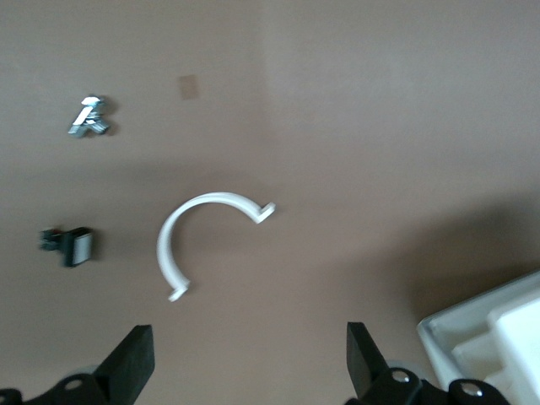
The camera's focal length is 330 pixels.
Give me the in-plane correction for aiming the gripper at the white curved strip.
0.034 m to the left, 0.041 m up

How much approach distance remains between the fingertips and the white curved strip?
0.292 m

